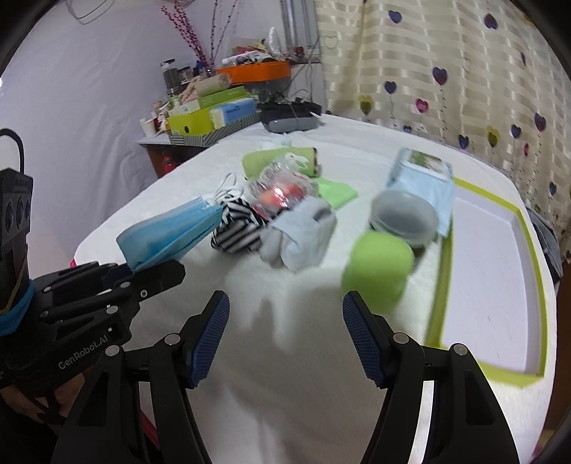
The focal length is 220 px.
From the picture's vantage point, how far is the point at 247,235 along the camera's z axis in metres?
0.21

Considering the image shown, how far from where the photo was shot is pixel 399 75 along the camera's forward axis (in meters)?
0.48

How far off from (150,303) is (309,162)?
0.28 metres

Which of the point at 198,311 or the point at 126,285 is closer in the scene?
the point at 126,285

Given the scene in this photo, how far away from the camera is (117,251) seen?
0.27m

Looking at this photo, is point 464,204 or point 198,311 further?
point 464,204

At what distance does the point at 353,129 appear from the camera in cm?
50.6

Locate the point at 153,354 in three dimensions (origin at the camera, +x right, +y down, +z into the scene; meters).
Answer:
(-0.047, 0.042, 0.061)

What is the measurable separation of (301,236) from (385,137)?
0.43 metres

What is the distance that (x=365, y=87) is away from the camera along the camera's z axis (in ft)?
1.85

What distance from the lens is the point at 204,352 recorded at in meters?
0.07

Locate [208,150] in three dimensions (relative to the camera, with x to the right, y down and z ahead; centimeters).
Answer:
(-18.6, -21.8, 48.9)

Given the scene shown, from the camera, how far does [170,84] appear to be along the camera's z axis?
2.735ft

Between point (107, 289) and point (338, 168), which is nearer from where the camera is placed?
point (107, 289)

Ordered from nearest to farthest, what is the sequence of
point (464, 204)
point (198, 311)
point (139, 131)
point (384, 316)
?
point (384, 316) < point (198, 311) < point (464, 204) < point (139, 131)

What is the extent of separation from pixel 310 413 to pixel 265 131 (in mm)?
603

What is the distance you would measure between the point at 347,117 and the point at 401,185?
57.0 cm

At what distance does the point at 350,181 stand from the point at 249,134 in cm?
34.9

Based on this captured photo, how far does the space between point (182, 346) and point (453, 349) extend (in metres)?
0.11

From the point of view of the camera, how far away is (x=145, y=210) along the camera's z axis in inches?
13.26

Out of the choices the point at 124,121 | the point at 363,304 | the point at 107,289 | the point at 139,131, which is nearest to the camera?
the point at 363,304

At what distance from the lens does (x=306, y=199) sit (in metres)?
0.22

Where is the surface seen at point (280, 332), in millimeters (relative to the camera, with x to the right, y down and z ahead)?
(-3, 79, 174)
